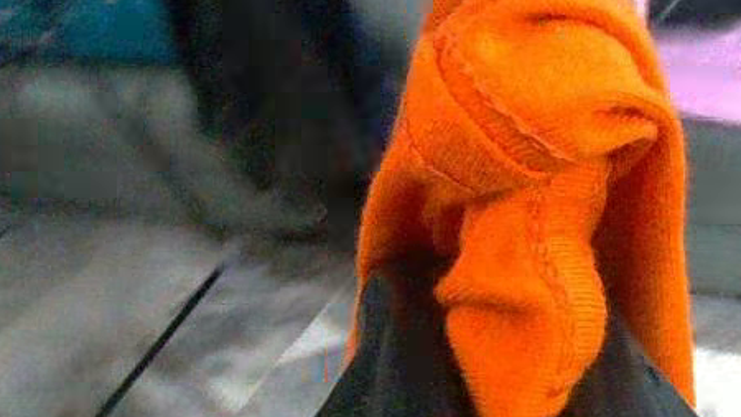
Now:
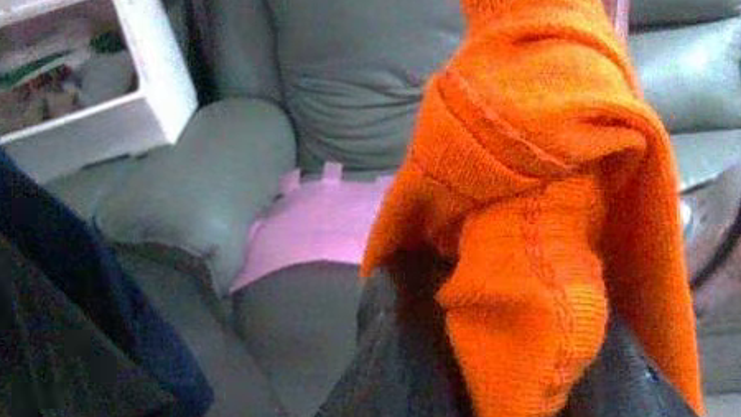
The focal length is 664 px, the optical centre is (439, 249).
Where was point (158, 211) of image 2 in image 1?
[391, 7]
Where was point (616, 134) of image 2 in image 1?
on the gripper
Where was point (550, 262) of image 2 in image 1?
moved
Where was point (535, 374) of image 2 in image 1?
moved
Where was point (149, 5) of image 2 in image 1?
out of view
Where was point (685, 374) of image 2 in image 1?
on the gripper
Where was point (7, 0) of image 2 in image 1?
out of view
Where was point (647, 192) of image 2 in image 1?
on the gripper
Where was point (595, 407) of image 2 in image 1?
on the gripper
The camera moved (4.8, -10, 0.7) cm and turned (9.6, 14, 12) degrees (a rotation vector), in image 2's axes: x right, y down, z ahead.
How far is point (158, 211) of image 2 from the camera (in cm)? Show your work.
Match in image 1: (391, 7)
Lens distortion: small
Corrected for the turn = (391, 7) rotated by (-9.6, -14, -12) degrees = (189, 149)
Parallax in y = 149 − 211 = -62 px
Pixels from centre = 149 − 249 = -100 px
Depth = (focal length × move down − pixels from centre × move ahead) / parallax = (664 × (-10) − (-100) × 0.7) / (-62) = (-6640 − (-70)) / (-62) = -6570 / (-62) = 106.0 cm
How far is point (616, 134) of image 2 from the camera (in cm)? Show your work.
Match in image 1: it moves with the camera, so can't triangulate
Depth by eye ≈ 6.8 cm
